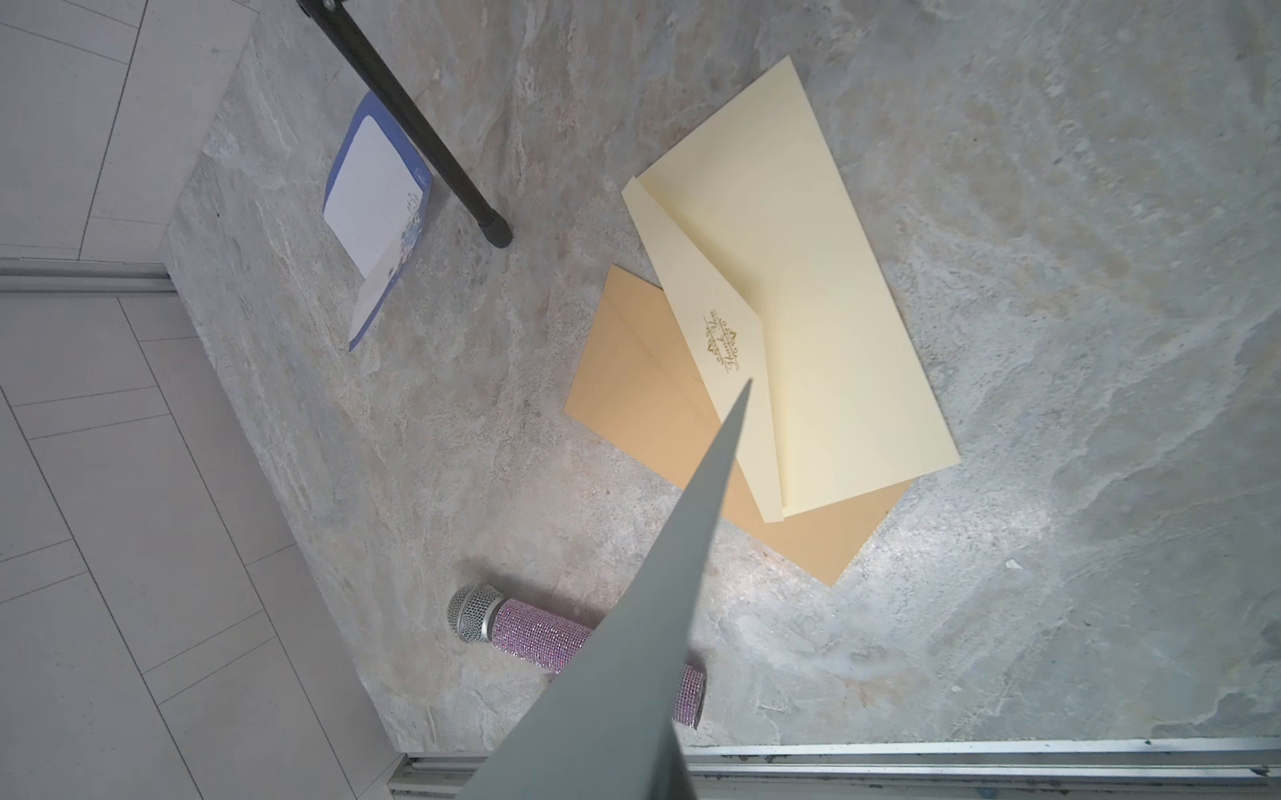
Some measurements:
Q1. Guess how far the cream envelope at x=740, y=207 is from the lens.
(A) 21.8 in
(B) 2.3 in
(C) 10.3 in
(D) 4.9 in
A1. C

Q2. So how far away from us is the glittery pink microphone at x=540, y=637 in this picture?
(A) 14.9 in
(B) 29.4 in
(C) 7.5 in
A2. A

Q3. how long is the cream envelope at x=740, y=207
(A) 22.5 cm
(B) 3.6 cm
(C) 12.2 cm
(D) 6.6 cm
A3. A

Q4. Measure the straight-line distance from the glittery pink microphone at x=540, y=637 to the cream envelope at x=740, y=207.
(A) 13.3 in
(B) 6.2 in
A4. A

